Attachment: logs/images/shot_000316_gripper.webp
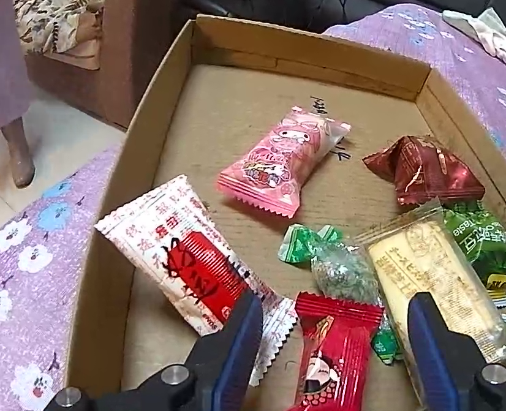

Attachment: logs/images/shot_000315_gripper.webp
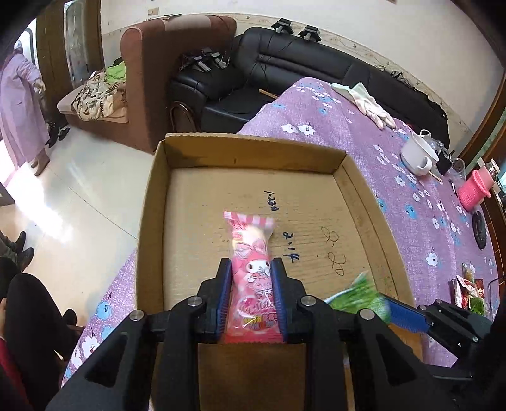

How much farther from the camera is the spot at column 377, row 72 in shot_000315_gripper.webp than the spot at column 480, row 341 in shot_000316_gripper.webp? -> 783mm
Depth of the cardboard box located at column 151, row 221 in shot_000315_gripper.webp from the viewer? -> Approx. 129mm
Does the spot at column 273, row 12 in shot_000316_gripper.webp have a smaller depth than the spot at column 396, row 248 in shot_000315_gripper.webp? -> No
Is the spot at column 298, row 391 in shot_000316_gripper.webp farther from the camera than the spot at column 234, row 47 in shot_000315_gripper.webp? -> No
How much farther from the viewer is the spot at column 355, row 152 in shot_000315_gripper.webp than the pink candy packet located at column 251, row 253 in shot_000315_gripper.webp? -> Approx. 144mm
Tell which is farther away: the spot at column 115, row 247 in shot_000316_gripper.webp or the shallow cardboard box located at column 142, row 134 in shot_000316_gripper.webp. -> The shallow cardboard box located at column 142, row 134 in shot_000316_gripper.webp
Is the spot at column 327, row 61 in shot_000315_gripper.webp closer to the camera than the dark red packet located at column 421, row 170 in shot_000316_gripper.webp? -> No
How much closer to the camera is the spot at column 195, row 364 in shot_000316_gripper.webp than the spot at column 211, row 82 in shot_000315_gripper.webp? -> 843mm
